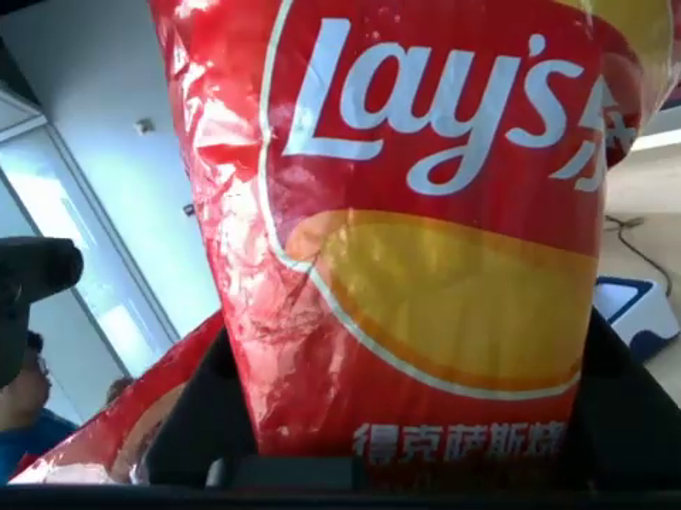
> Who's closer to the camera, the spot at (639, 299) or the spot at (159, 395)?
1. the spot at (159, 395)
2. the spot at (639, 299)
1.
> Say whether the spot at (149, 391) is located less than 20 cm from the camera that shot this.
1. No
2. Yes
2.
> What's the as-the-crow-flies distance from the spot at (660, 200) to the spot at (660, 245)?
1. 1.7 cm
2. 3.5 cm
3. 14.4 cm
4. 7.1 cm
3.
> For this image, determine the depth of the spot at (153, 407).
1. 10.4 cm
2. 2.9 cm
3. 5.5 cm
1.
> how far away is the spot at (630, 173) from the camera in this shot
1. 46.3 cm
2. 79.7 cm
2.
